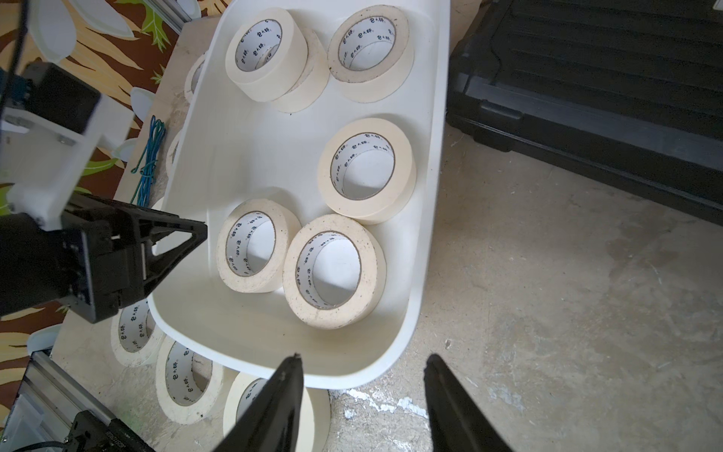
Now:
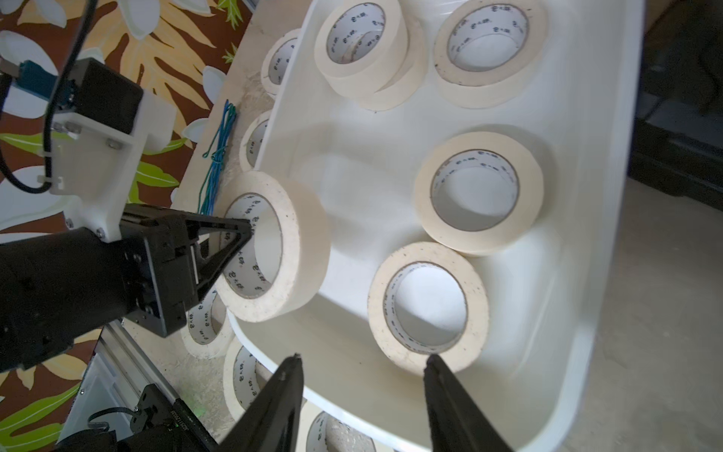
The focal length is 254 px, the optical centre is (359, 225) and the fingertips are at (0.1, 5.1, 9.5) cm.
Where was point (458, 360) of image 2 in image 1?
[356, 306]
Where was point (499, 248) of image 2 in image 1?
[385, 210]
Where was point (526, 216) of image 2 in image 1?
[401, 180]
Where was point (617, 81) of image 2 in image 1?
[436, 65]
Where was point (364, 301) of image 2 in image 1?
[280, 276]
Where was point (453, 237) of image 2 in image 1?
[348, 207]
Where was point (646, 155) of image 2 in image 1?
[475, 121]
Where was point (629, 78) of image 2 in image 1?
[442, 62]
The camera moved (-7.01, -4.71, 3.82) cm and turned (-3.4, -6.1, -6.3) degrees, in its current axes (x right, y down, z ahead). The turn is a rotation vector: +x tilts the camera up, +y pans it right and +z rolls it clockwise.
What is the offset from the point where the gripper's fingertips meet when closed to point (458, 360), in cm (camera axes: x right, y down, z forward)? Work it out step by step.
Match in image 1: (356, 306)
Lens distortion: small
With the camera's turn undone = (356, 306) rotated by (3.4, 6.1, 6.3) degrees = (375, 291)
Disparity in x = 375 - 458 = -83 px
Pixels from centre = 375 - 359 = 16 px
Depth = (focal length * move right - pixels from centre * move ahead) / disparity = (254 * (-7.01) - 16 * 3.82) / (-83) = (-1780.54 - 61.12) / (-83) = -1841.66 / (-83) = 22.2 cm
Right of the camera: about 8.7 cm
Down from the camera: about 11.0 cm
From the fingertips = (right, down, depth) - fingertips = (8.7, 11.0, 22.2) - (0.1, 5.1, 9.5) = (8.6, 5.9, 12.7) cm
Between the fingers? no
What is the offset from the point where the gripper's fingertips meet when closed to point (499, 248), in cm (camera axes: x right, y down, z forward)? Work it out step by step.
Match in image 1: (385, 210)
Lens distortion: small
With the camera's turn undone = (385, 210) rotated by (3.4, 6.1, 6.3) degrees = (415, 199)
Disparity in x = 415 - 499 = -84 px
Pixels from centre = 415 - 359 = 56 px
Depth = (focal length * move right - pixels from centre * move ahead) / disparity = (254 * (-7.01) - 56 * 3.82) / (-84) = (-1780.54 - 213.92) / (-84) = -1994.46 / (-84) = 23.7 cm
Right of the camera: about 13.1 cm
Down from the camera: about 2.0 cm
From the fingertips = (right, down, depth) - fingertips = (13.1, 2.0, 23.7) - (0.1, 5.1, 9.5) = (13.0, -3.1, 14.2) cm
Between the fingers? no
